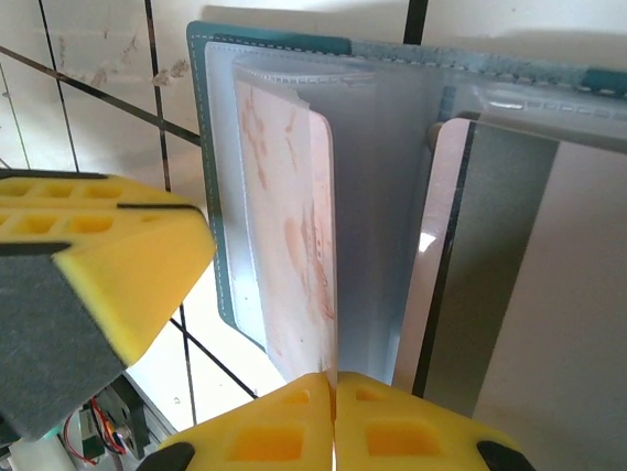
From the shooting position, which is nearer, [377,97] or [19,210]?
[377,97]

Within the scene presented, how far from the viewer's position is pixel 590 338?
63 mm

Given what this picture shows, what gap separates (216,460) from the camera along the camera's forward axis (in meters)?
0.06

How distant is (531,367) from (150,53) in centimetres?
14.7

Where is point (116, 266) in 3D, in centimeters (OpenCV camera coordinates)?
(-4.6, 0.7, 10.2)

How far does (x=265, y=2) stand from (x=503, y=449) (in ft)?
0.34

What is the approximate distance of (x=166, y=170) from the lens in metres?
0.17

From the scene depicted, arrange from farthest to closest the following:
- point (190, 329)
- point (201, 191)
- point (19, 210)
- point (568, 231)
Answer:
point (190, 329)
point (201, 191)
point (19, 210)
point (568, 231)

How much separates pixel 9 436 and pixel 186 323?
9.1 cm

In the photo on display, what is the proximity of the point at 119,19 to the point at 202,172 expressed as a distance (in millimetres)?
64

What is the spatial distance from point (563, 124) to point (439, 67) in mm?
24

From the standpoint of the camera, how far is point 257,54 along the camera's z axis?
108mm

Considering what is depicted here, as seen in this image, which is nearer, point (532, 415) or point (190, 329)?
point (532, 415)

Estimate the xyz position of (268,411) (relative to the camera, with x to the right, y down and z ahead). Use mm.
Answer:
(-8, 29, 73)

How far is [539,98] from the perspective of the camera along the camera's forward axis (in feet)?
0.22

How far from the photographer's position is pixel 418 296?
80 millimetres

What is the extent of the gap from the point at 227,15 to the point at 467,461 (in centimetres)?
11.4

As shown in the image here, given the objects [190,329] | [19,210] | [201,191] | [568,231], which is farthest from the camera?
[190,329]

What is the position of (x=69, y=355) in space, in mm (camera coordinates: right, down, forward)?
(-58, 29, 105)

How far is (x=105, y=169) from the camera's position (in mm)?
212

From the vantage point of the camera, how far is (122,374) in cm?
32.1

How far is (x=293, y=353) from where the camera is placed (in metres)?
0.10

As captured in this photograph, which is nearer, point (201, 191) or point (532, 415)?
point (532, 415)
